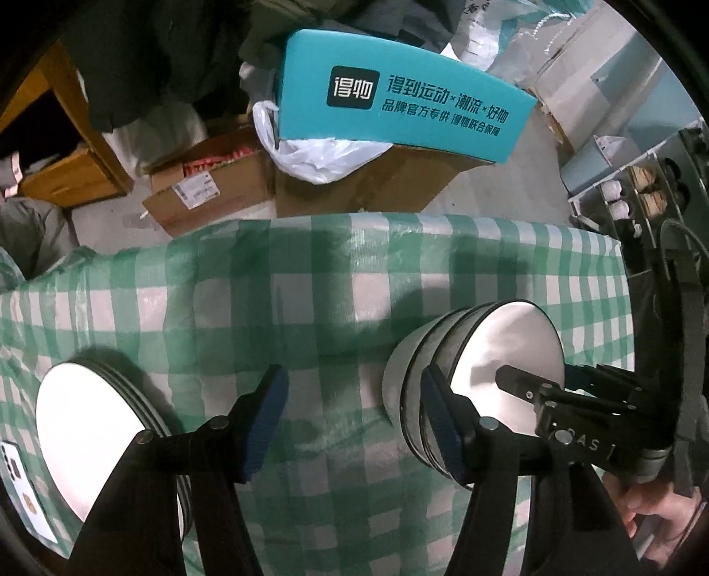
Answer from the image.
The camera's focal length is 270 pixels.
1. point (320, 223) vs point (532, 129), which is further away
It would be point (532, 129).
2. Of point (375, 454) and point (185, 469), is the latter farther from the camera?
nope
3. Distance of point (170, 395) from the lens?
Depth: 0.160 m.
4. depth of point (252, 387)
0.168 m.
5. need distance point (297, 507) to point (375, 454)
0.075 m
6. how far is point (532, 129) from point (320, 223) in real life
My estimate is 1.382 m.
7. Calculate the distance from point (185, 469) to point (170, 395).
It's about 0.136 m.
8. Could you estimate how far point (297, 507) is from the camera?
That's 0.156 m.
